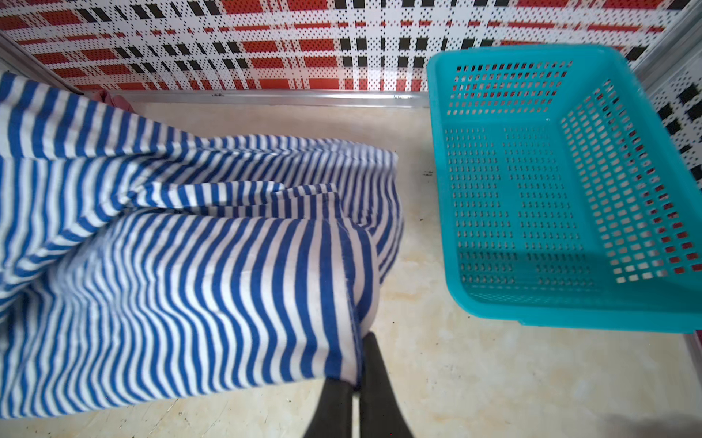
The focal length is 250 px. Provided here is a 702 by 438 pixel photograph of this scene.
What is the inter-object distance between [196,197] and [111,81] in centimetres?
68.4

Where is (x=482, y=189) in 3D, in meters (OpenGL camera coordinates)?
(0.208, 0.041, -0.392)

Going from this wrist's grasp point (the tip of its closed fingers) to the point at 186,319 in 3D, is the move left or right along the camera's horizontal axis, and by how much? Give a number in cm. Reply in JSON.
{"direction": "left", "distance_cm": 7.8}

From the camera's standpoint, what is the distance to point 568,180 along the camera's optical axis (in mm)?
381

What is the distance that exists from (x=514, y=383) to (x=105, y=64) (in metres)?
0.889

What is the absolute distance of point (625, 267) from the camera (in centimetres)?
31.3

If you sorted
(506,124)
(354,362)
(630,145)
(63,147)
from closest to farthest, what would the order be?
(354,362) → (63,147) → (630,145) → (506,124)

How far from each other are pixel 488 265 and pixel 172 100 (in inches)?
28.47

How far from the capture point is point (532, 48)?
1.160 ft

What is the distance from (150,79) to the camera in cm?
54.2

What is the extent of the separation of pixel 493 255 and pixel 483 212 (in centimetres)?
6.3

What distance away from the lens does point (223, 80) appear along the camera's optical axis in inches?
20.92

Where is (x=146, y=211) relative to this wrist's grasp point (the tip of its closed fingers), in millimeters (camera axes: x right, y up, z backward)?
(-106, 53, -32)

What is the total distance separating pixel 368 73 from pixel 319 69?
9.9cm

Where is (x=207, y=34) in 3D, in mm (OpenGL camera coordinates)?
(-263, 310, -448)

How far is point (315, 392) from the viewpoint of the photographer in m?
0.306

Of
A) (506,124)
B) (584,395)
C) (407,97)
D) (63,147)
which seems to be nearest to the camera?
(63,147)

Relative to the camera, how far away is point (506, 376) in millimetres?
298

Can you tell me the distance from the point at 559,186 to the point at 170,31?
71.1 centimetres

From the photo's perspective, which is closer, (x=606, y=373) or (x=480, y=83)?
(x=606, y=373)

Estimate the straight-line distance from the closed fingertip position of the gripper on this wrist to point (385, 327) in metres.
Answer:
0.256

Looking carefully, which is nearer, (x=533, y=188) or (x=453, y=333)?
(x=453, y=333)

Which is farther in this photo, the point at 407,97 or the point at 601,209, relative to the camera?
the point at 407,97

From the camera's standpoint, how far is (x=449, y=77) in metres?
0.385

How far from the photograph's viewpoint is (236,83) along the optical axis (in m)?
0.533

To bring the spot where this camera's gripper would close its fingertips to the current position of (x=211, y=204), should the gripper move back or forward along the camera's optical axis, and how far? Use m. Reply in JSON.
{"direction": "forward", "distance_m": 0.034}

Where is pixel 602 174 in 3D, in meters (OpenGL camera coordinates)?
(0.353, 0.055, -0.345)
